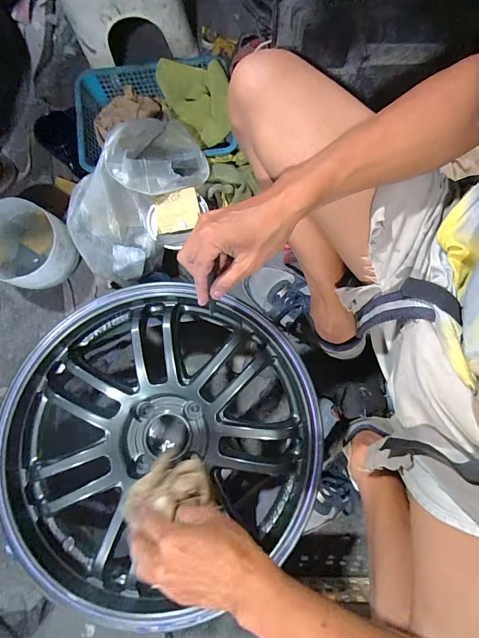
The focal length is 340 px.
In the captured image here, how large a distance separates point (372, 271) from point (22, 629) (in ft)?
2.676

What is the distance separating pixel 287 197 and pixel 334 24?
0.283 m

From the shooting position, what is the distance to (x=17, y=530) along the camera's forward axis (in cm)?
49.7

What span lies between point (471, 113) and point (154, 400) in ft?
1.696

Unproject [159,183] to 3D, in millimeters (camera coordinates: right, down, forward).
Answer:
(-130, -232, 571)

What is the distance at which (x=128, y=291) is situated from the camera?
50.6 centimetres

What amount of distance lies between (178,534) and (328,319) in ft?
1.158

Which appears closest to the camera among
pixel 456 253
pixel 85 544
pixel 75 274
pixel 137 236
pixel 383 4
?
pixel 456 253

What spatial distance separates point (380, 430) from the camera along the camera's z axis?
57.6 centimetres

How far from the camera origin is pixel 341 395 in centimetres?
64.1

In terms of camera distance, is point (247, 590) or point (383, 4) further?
point (383, 4)

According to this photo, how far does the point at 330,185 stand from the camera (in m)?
0.315

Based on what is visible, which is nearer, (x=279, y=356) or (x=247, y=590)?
(x=247, y=590)

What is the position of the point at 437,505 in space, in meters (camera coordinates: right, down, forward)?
(0.215, 0.197, 0.357)

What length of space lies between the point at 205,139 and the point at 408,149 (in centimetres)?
45.6

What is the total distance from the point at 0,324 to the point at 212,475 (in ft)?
1.732

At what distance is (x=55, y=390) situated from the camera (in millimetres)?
513

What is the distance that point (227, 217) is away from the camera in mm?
337

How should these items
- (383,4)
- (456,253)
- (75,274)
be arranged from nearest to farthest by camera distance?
(456,253) → (383,4) → (75,274)

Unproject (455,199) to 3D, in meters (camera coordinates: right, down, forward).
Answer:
(0.256, -0.142, 0.357)

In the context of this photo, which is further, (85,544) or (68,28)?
(68,28)

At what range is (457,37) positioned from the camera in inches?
16.20

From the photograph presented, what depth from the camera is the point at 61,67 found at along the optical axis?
0.744 m
